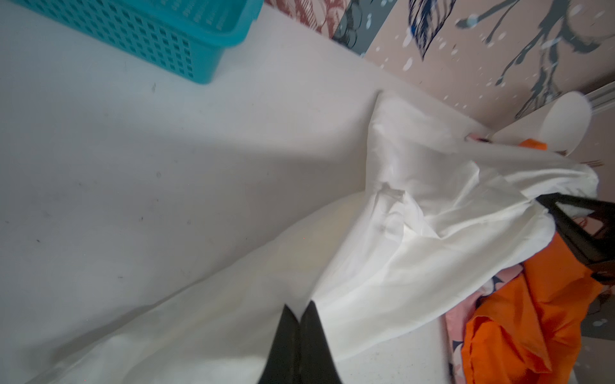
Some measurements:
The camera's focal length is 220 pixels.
Prompt: Point <238, 72> vs point <54, 191>: how much deeper into the scene is the first in m? A rough figure will do. Answer in JSON.
Response: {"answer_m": 0.13}

Prompt: Does the gap between the lens and the teal basket @ <149, 30> exceed 0.4 m? Answer in JSON.
Response: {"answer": false}

Prompt: From the teal basket @ <149, 30>, how far is point <254, 110> in m? A rough figure will do. Answer in JSON.
Response: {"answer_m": 0.14}

Prompt: Tell me how far into the scene point <164, 175> sits, measured from the camera. Report lengths in m. A rough figure will do. Answer in JSON.
Response: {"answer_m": 0.24}

Prompt: Range to point <242, 58> in m? A rough figure will do. Answer in JSON.
Response: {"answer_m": 0.34}

Prompt: Calculate the distance from point <54, 191> to point <238, 72>. Report lengths in m. A rough figure will do. Answer in JSON.
Response: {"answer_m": 0.25}

